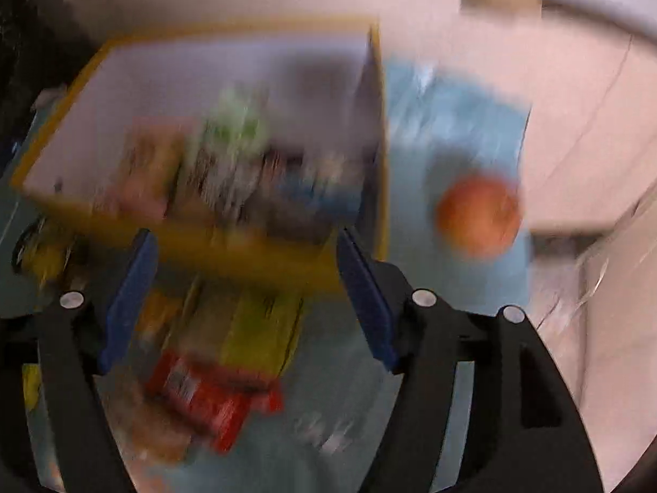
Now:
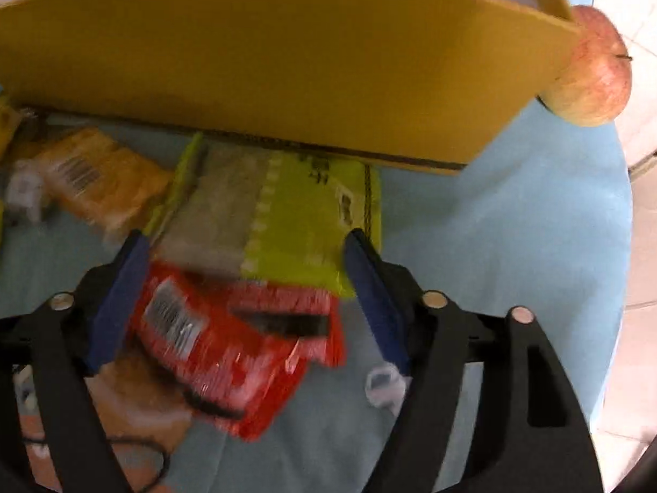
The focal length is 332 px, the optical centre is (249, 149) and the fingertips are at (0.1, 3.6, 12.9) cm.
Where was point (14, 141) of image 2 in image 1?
[68, 264]
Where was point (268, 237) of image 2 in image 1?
[235, 343]
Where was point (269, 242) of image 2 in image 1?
[235, 346]
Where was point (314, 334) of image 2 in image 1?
[261, 392]
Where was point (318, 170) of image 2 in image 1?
[267, 304]
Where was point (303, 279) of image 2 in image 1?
[253, 367]
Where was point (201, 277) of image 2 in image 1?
[197, 360]
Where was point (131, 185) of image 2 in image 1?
[157, 310]
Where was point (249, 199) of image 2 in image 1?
[226, 320]
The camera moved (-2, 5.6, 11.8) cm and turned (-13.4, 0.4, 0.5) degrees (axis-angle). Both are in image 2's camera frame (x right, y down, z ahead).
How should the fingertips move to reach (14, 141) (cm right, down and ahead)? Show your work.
Same point in image 1: (68, 264)
Lens distortion: too large to triangulate
Depth ≈ 20.3 cm
Right of the camera ≈ -17.6 cm
Down from the camera ≈ -0.6 cm
Offset = (right, down, depth) - fingertips = (-17.6, -0.6, 20.3) - (0.1, 3.6, 12.9) = (-17.7, -4.2, 7.4) cm
Would closing now pinch that exact spot? no
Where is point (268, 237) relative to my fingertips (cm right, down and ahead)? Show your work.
Same point in image 1: (235, 343)
Lens distortion: too large to triangulate
Depth ≈ 13.0 cm
Right of the camera ≈ 0.8 cm
Down from the camera ≈ 3.6 cm
Offset = (right, down, depth) - fingertips = (0.8, 3.6, 13.0) - (0.1, 3.6, 12.9) = (0.7, 0.0, 0.1) cm
Would closing now pinch that exact spot? yes
